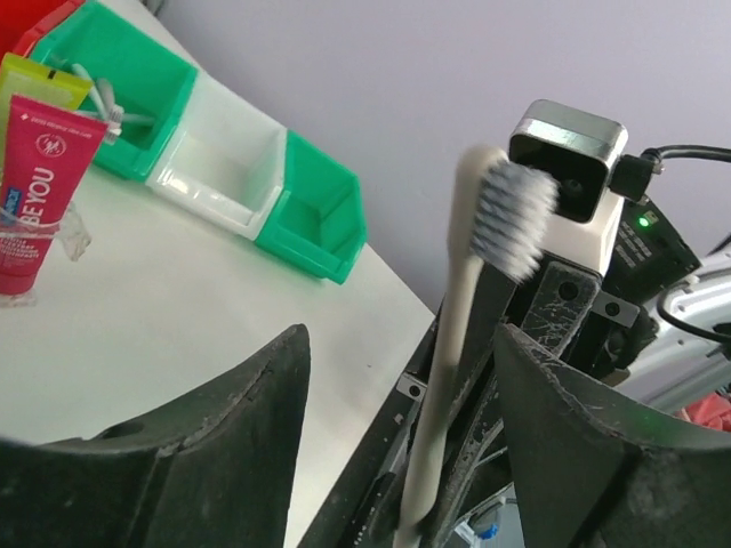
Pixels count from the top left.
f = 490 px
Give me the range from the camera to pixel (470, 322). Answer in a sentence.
Pixel (470, 322) has a depth from the camera of 20 cm.

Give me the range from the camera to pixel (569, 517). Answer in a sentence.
From the look of it, pixel (569, 517) is 8 cm from the camera.

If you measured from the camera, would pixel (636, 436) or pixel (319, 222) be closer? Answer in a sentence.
Checking pixel (636, 436) against pixel (319, 222), the one with less depth is pixel (636, 436).

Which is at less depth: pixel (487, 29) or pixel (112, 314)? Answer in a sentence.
Weighing pixel (487, 29) against pixel (112, 314) for camera distance, the nearer is pixel (112, 314).

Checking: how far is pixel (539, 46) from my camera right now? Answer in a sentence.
From the viewpoint of this photo, pixel (539, 46) is 66 cm away.

